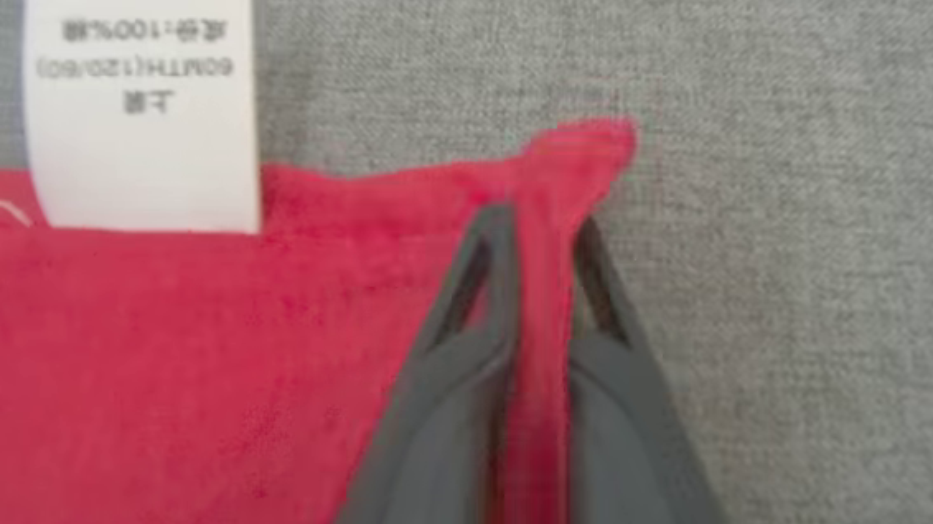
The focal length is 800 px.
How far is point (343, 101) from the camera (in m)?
0.117
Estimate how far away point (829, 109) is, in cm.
11.4
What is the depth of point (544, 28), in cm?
12.2
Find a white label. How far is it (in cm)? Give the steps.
Position in the image: (135, 40)
Opposite edges: (23, 103), (254, 103)
Size in the image = 254 − 23 = 231 px
Real size ≈ 2.6 cm
Distance = focal length × real size / size in the image = 800 × 2.6 / 231 = 9.0 cm
